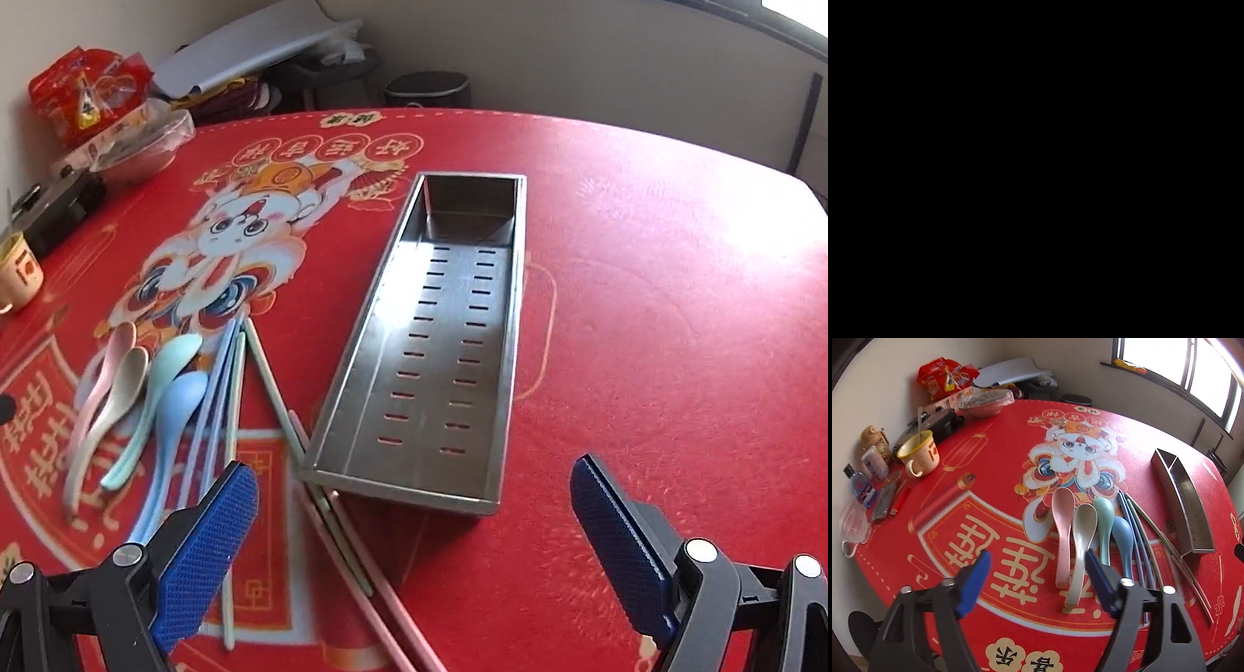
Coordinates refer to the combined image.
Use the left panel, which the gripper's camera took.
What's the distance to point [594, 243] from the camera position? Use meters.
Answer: 0.339
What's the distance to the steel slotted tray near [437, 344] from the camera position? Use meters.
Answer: 0.288
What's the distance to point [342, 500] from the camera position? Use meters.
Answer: 0.225
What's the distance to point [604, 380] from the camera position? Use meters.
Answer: 0.254
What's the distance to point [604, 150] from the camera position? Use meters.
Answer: 0.448
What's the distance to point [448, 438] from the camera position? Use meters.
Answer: 0.242
